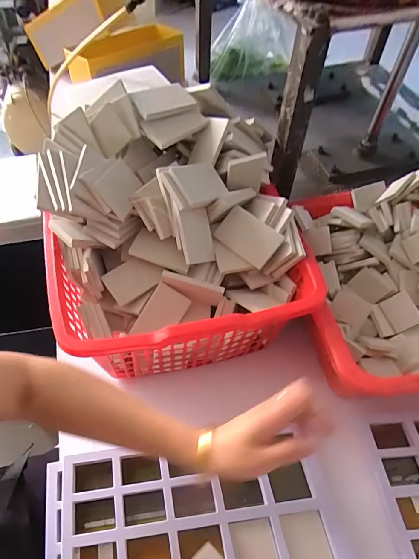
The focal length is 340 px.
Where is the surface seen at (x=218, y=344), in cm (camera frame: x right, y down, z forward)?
(0.9, 10.3, 49.0)

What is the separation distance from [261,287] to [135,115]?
12.10 inches

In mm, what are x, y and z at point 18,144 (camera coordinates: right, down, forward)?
(-1135, -729, 2133)

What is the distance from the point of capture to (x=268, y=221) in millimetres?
522

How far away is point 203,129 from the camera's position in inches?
22.49

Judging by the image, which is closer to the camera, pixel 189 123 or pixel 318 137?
pixel 189 123

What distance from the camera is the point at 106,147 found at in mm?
554

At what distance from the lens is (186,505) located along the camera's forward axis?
0.40 metres

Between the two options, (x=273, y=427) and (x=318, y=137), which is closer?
(x=273, y=427)

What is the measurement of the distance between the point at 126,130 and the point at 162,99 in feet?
0.26

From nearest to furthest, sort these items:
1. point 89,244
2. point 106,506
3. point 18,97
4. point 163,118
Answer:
1. point 106,506
2. point 89,244
3. point 163,118
4. point 18,97

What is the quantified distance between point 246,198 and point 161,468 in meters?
0.41

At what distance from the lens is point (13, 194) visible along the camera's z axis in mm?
1765

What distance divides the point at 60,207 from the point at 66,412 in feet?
0.89

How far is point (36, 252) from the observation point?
107.0 cm

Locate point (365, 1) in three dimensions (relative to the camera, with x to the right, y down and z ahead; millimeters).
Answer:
(178, -312, 527)

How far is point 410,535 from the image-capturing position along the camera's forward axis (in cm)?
39.5

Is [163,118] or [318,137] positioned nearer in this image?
[163,118]

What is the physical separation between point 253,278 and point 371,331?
20.5cm

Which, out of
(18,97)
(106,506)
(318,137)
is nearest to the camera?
(106,506)

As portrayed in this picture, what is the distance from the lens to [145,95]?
0.58m

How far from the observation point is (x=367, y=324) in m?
0.55

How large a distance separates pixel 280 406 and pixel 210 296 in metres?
0.23
